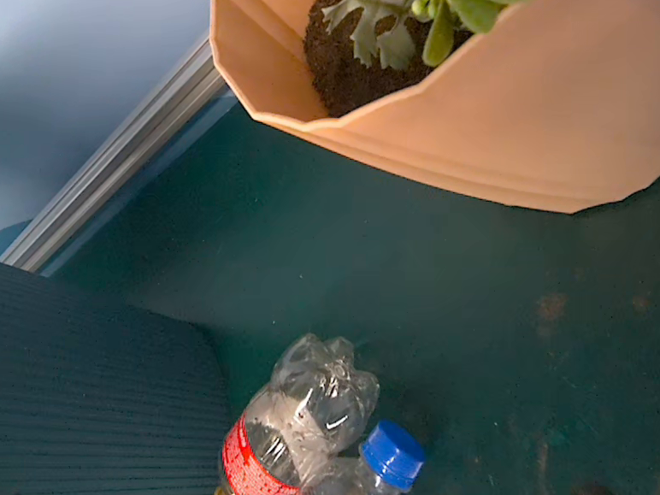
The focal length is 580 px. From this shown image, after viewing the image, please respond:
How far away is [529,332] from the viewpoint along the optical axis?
0.321m

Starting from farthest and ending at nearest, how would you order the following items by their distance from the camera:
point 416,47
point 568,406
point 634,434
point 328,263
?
point 328,263, point 568,406, point 634,434, point 416,47

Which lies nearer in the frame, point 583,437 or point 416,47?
point 416,47

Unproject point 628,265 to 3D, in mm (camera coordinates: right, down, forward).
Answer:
(143, 6, 295)

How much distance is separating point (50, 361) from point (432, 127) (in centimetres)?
28.8

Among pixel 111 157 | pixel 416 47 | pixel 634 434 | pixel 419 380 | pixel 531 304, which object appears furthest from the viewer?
pixel 111 157

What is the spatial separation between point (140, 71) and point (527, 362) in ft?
1.280

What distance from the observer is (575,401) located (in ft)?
0.982

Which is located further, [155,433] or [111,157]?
[111,157]

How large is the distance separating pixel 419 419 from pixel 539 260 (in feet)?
0.361

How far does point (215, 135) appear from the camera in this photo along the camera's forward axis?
1.871 ft

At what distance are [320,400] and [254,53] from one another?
0.599ft

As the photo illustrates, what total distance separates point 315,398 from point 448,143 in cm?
18.2

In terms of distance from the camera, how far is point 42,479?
33.4 centimetres

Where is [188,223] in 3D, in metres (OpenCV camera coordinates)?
(-0.143, -0.025, 0.566)

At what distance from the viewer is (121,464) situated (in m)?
0.377

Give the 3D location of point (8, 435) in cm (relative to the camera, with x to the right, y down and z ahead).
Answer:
(-18.3, 9.9, 32.0)

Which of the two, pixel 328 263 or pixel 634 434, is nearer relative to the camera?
pixel 634 434

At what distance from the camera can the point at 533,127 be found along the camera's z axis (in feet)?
0.659

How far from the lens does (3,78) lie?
1.565ft

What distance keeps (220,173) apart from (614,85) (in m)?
0.405

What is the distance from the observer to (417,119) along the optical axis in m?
0.181

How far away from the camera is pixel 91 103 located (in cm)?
52.3
